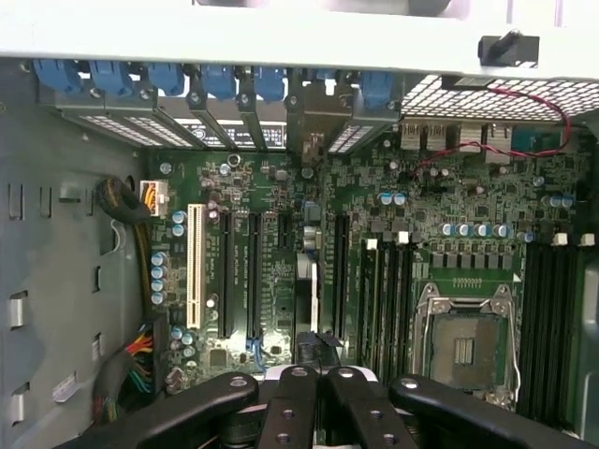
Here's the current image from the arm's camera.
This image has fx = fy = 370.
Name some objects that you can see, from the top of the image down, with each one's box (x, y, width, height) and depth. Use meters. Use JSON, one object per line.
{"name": "blue plastic clip", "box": [34, 59, 49, 35], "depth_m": 0.138}
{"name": "blue plastic clip", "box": [90, 61, 44, 36], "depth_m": 0.138}
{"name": "blue plastic clip", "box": [147, 63, 37, 33], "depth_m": 0.139}
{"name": "blue plastic clip", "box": [200, 65, 37, 36], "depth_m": 0.138}
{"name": "blue plastic clip", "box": [254, 66, 31, 37], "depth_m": 0.140}
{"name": "blue plastic clip", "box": [315, 69, 21, 11], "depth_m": 0.144}
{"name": "blue plastic clip", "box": [359, 71, 34, 38], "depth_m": 0.142}
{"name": "green motherboard", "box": [149, 135, 441, 273], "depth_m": 0.269}
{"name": "black cable bundle", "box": [95, 178, 57, 139], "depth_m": 0.197}
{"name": "beige PCI slot", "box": [186, 204, 21, 124], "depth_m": 0.248}
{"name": "black memory slot", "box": [218, 211, 17, 128], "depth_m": 0.260}
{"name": "black memory slot", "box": [247, 212, 16, 128], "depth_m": 0.255}
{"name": "black memory slot", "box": [277, 213, 16, 37], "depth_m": 0.259}
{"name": "black memory slot", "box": [332, 215, 17, 125], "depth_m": 0.261}
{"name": "black memory slot", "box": [357, 241, 12, 125], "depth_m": 0.268}
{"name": "black memory slot", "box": [379, 244, 21, 141], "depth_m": 0.271}
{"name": "black memory slot", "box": [517, 244, 60, 183], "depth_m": 0.272}
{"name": "black memory slot", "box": [394, 246, 20, 130], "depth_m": 0.269}
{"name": "black memory slot", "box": [368, 249, 19, 128], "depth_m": 0.269}

